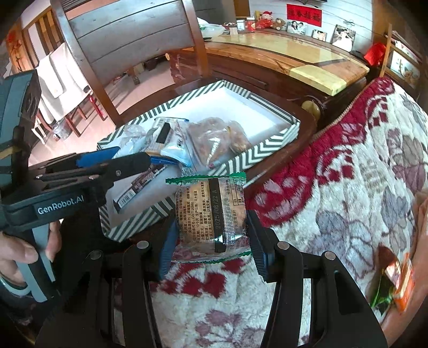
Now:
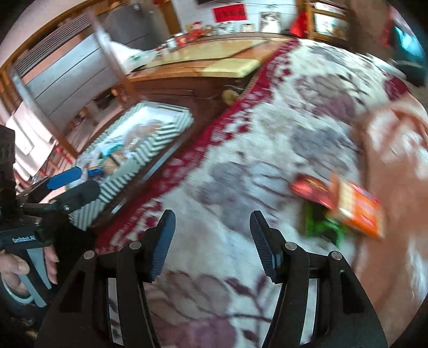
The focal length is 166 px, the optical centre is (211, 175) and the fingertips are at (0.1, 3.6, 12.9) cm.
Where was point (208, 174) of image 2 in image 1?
[315, 222]
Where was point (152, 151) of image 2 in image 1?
[249, 163]
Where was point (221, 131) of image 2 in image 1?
[327, 165]
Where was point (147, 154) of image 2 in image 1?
[243, 166]
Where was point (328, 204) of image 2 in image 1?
[397, 286]
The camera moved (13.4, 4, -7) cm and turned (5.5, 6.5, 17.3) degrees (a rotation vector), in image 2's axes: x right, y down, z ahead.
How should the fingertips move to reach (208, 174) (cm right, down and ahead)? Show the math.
Match in image 1: (315, 222)
Lens distortion: too large to triangulate
Estimated depth ≈ 26.1 cm
Right of the camera = (x - centre x) · depth / focal length = (208 - 211) · 26.1 / 166 = -0.5 cm
Down from the camera = (y - centre y) · depth / focal length = (174 - 175) · 26.1 / 166 = -0.2 cm
Offset = (right, down, depth) - fingertips = (-0.5, -0.2, 26.1) - (0.1, 3.6, 12.9) = (-0.6, -3.8, 13.2) cm
Between the fingers? no
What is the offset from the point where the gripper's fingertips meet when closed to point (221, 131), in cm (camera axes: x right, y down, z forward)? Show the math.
Match in image 1: (327, 165)
Lens distortion: too large to triangulate
Estimated depth ≈ 32.2 cm
Right of the camera ≈ 2.0 cm
Down from the camera ≈ -8.9 cm
Offset = (right, down, depth) - fingertips = (2.0, -8.9, 32.2) - (0.1, 3.6, 12.9) = (1.9, -12.5, 19.3) cm
Between the fingers? no
